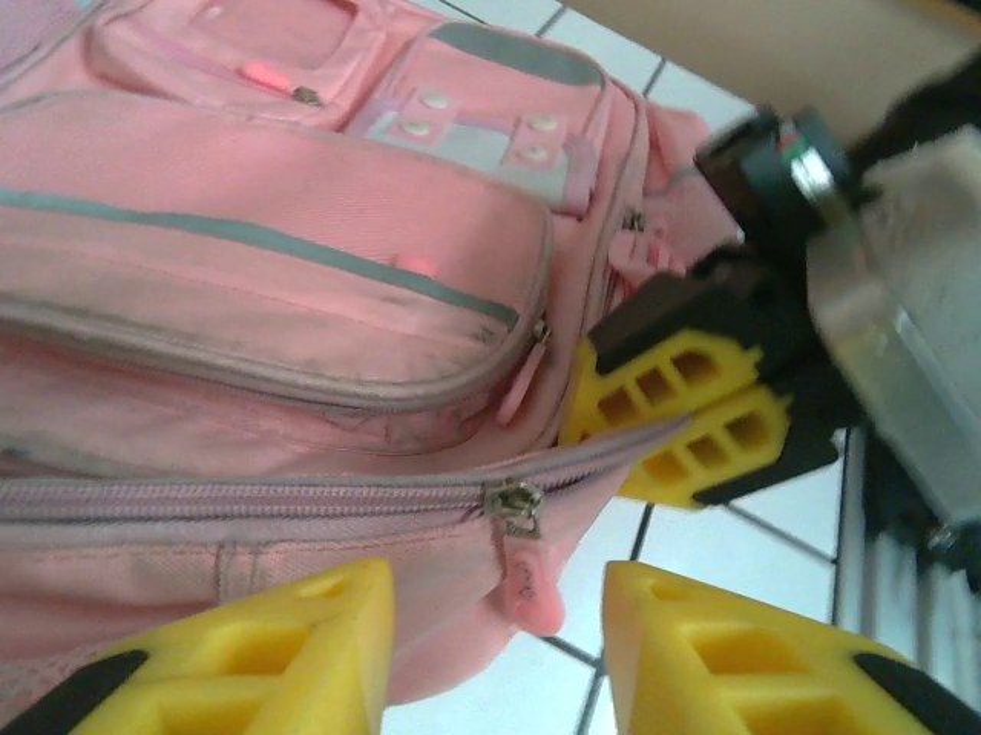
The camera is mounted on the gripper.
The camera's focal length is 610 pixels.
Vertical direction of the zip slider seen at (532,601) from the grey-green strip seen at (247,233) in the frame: down
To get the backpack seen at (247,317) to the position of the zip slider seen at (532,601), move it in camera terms 8cm right, 7cm down and 3cm back.
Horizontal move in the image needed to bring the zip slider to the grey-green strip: left.
